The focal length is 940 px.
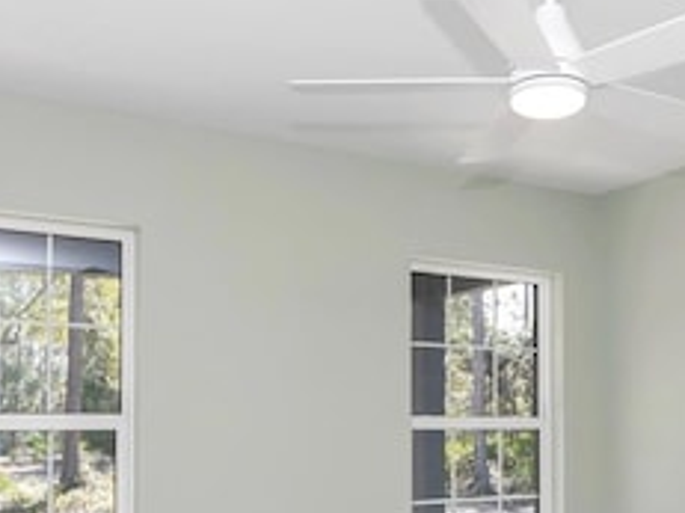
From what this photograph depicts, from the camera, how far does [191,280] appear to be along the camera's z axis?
3.85m

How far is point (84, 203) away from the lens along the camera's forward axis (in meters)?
3.71

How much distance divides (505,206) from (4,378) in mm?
2412

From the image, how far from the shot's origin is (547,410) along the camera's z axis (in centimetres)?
466

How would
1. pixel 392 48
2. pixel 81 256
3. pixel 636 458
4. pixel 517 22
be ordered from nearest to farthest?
pixel 517 22
pixel 392 48
pixel 81 256
pixel 636 458

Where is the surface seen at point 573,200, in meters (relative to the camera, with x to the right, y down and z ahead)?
(1.20, -0.28, 4.83)

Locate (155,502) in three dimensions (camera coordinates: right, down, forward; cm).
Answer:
(-72, 97, 363)

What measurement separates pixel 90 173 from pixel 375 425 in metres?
1.57

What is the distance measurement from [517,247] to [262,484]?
1.74 meters

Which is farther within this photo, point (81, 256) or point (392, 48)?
point (81, 256)

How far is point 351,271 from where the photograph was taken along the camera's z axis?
419 cm

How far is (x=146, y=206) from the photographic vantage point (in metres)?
3.82

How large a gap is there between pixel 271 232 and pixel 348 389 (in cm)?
75

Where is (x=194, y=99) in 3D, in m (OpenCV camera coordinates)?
(-0.54, -0.56, 3.68)

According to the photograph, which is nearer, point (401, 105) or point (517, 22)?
point (517, 22)

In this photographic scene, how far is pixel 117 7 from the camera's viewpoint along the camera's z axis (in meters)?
2.96

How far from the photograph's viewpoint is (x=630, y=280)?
466cm

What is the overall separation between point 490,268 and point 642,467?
124 centimetres

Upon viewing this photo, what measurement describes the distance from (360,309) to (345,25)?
4.94ft

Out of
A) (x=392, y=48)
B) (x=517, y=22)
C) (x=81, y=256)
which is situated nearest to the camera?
(x=517, y=22)

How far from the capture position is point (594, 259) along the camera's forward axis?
4.84 m

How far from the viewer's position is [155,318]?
375cm

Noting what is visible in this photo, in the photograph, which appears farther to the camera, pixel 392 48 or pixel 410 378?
pixel 410 378
